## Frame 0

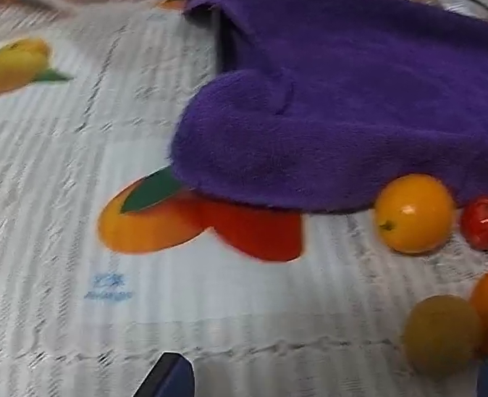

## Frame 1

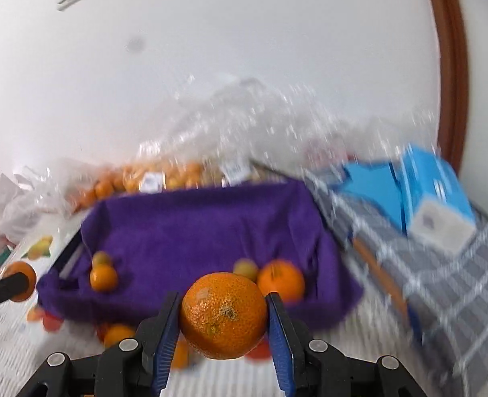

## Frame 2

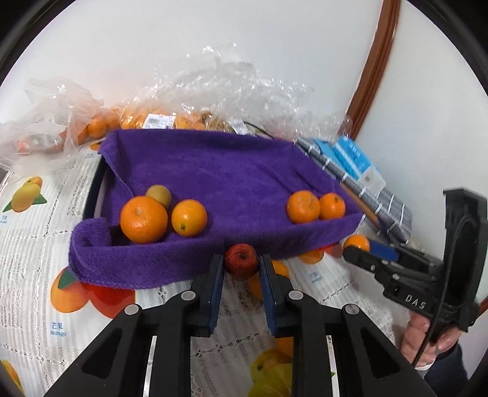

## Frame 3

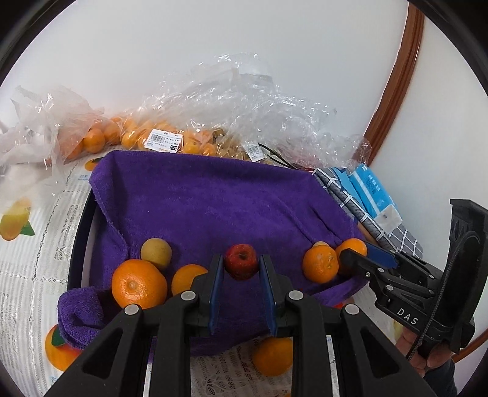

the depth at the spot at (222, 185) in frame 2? 0.235 metres
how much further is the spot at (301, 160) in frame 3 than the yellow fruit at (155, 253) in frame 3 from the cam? 0.237 metres
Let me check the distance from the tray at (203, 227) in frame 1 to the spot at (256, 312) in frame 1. 0.240 metres
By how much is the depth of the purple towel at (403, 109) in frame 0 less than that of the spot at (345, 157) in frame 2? 0.141 metres
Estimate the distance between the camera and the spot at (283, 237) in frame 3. 0.224 metres
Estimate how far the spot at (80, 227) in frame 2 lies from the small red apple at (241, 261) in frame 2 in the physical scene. 0.116 metres
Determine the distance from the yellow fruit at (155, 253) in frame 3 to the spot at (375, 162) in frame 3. 0.728 metres
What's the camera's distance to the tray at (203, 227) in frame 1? 0.327 metres
